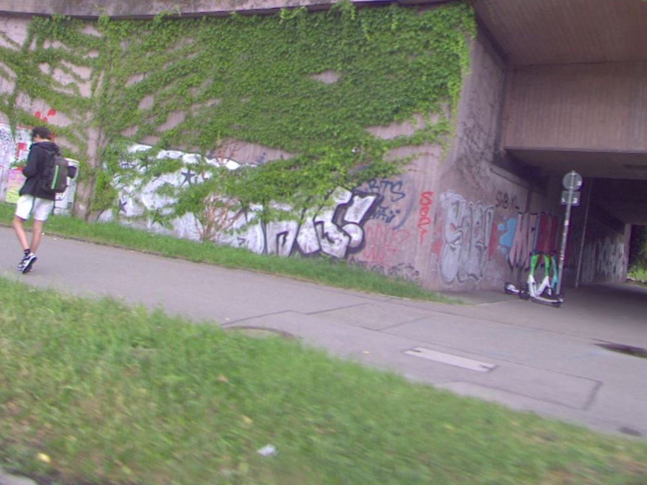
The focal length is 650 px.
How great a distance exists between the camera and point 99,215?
1699 centimetres

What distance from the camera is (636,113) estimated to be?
14.0 m

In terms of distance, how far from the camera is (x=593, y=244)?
27.6 meters

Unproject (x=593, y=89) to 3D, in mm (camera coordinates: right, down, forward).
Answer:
(6213, -3402, 14529)

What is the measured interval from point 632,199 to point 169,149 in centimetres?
1857

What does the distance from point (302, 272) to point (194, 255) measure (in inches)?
84.6

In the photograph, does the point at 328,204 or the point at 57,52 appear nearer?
the point at 328,204

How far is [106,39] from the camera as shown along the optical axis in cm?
1704

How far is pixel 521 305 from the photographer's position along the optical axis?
13187 millimetres

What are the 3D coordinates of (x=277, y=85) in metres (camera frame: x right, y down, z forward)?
(-1.01, -3.38, 14.43)

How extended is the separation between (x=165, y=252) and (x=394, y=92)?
5467mm

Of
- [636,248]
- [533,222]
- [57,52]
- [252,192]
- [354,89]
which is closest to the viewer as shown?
[354,89]

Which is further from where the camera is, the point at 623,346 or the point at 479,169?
the point at 479,169

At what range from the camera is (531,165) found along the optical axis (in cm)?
1782

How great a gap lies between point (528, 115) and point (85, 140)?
1134 centimetres

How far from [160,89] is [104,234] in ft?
14.6

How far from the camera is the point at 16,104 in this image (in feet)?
58.9

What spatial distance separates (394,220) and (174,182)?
5957 millimetres

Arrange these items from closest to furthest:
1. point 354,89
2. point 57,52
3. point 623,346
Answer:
point 623,346
point 354,89
point 57,52

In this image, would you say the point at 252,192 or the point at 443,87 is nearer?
the point at 443,87

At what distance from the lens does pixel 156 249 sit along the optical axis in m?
12.9

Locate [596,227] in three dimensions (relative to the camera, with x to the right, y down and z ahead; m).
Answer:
(11.80, -0.64, 27.60)

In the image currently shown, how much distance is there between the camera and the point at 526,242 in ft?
60.4
